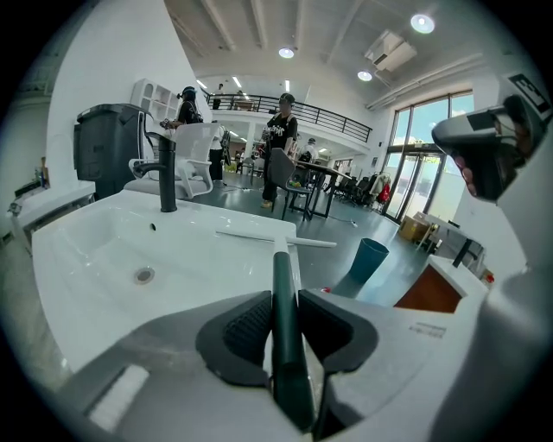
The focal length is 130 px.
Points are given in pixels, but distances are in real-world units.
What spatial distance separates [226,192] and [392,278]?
266.7cm

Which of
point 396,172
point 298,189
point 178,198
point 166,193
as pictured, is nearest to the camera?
point 166,193

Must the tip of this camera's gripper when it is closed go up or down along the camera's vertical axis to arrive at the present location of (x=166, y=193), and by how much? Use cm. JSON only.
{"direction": "up", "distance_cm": 12.9}

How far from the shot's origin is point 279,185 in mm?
1410

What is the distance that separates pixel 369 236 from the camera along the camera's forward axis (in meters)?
1.781

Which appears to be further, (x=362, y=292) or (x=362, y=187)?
(x=362, y=187)

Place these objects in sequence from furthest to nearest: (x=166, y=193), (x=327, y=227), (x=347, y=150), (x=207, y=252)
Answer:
(x=347, y=150) → (x=327, y=227) → (x=166, y=193) → (x=207, y=252)

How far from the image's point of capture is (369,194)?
394.9 centimetres

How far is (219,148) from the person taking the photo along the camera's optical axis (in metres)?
2.557

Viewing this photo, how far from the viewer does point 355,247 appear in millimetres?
1344

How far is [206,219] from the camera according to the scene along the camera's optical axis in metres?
0.280

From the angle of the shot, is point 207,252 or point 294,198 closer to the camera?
point 207,252

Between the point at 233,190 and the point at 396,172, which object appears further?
the point at 396,172

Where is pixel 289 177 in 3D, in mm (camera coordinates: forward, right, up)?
(1261, 94, 477)

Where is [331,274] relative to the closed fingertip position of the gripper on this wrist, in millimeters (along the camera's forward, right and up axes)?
(777, 370, -308)

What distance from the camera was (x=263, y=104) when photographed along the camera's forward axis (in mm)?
4191

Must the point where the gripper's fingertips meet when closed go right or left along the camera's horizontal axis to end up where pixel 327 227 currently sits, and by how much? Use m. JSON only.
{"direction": "right", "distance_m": 0.642}

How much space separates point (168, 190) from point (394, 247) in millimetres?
2484

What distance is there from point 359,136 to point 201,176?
608.9cm

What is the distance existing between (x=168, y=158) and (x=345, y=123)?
6.133 m

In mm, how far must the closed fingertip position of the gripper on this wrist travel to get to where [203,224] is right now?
241

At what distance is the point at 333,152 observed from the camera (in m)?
5.343

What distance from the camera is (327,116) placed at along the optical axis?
4.062 metres

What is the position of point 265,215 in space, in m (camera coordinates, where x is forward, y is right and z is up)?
(1.616, -0.174, 0.118)

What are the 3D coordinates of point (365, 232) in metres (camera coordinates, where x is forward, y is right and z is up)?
(1.868, 1.362, -0.125)

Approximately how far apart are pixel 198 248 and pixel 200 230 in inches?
2.06

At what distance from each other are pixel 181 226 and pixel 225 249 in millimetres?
127
